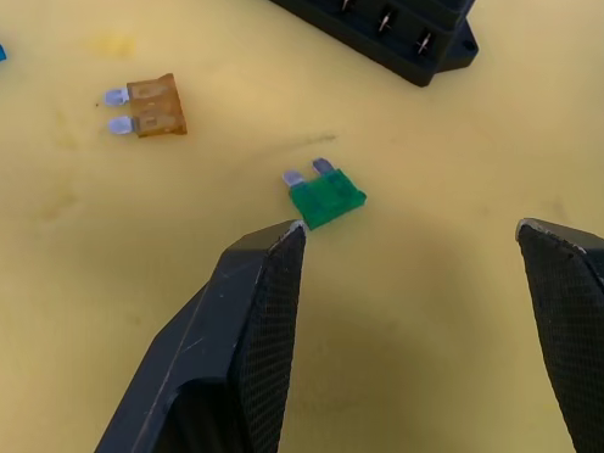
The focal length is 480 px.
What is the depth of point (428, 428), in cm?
10.2
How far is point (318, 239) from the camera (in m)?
0.122
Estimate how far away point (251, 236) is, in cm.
8.2
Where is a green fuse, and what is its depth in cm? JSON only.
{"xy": [328, 197], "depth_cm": 12.7}
